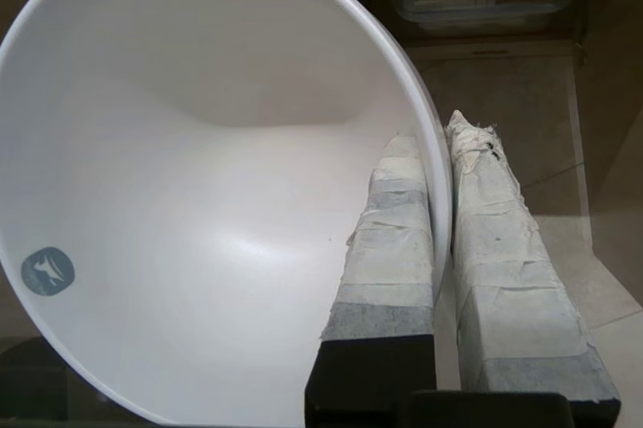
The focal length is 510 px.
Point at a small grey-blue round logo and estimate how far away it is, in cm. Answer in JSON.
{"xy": [46, 269], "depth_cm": 14.2}
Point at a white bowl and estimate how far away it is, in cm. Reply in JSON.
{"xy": [205, 92], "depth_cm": 16.7}
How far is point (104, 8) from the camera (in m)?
0.134
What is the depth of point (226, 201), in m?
0.180
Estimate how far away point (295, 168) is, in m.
0.179
